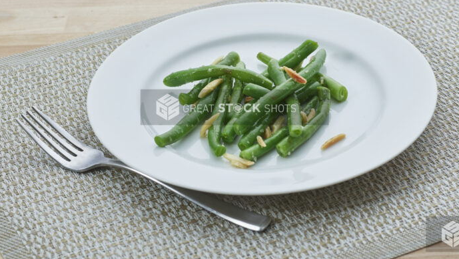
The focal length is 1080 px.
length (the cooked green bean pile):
14.1 cm
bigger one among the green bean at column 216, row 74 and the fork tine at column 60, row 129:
the green bean
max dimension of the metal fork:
19.0 cm
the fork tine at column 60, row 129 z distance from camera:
77.9 cm
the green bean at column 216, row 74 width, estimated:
0.9 cm
